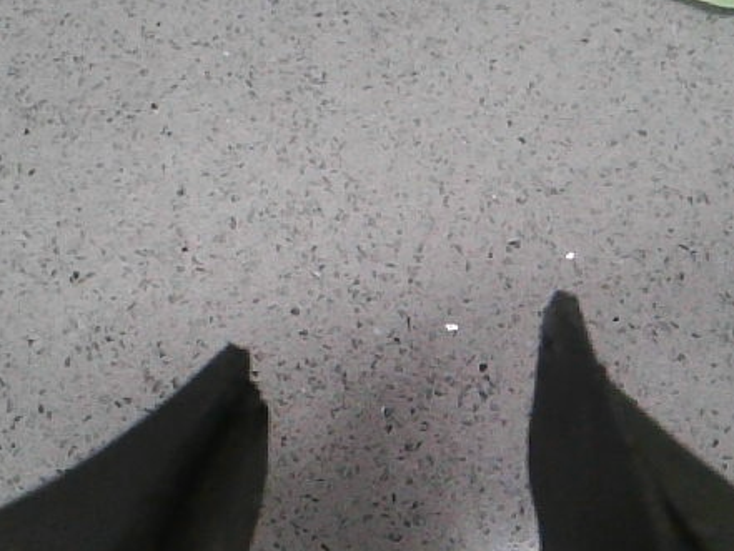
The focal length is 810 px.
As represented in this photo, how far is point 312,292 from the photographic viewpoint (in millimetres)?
256

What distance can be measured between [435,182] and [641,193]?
0.225 ft

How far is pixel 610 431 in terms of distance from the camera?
95 mm

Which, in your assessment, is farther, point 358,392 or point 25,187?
point 25,187

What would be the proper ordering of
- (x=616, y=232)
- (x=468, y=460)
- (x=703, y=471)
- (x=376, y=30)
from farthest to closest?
1. (x=376, y=30)
2. (x=616, y=232)
3. (x=468, y=460)
4. (x=703, y=471)

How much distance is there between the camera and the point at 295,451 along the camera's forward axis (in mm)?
241

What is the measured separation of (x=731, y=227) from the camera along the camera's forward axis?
26.1 cm

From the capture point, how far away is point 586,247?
0.26 m

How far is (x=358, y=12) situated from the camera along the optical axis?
0.29 meters

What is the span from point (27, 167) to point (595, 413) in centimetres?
22.4

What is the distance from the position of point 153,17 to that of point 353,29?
0.07m

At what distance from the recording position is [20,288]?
0.844 feet

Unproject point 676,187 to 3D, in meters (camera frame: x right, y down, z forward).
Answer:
(0.103, -0.029, 0.265)

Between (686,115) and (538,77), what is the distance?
0.172 ft

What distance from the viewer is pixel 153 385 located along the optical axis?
0.25 m

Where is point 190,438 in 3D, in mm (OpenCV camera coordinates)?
(-19, 18, 92)

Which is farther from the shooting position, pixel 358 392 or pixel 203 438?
pixel 358 392

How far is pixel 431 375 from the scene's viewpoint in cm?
24.8

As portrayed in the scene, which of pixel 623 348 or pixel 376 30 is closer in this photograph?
pixel 623 348

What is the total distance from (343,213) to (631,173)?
97mm

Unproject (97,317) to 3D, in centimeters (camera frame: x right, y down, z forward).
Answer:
(-8.1, 1.2, 25.4)

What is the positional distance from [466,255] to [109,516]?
192 mm

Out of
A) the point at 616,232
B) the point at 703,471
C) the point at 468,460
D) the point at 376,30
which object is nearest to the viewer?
the point at 703,471
